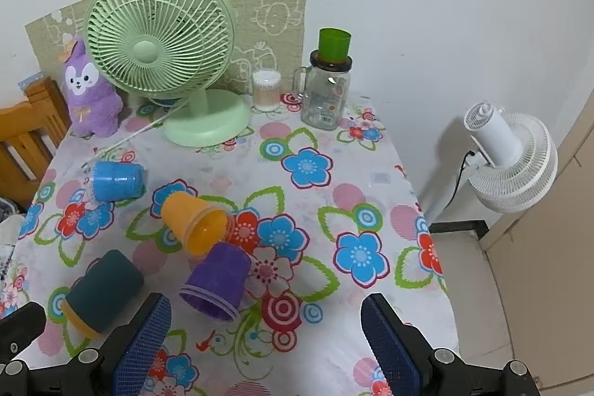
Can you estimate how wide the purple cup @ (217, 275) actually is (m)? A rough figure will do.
Approximately 0.06 meters.

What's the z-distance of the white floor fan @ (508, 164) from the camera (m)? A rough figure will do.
Approximately 0.50 meters.

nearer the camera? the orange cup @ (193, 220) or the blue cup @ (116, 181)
The orange cup.

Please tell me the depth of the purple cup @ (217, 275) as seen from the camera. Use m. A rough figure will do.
Approximately 0.29 meters.

